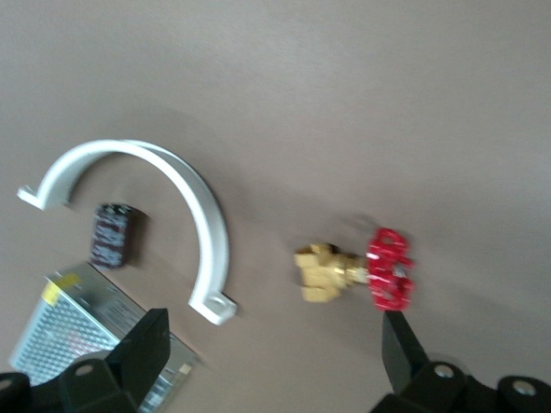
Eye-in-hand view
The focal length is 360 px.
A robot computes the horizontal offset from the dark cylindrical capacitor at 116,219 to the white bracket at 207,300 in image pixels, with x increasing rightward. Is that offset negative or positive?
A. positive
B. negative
A
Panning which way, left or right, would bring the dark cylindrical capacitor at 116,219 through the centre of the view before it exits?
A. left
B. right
A
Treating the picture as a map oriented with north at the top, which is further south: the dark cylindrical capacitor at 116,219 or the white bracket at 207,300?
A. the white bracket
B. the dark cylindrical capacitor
A
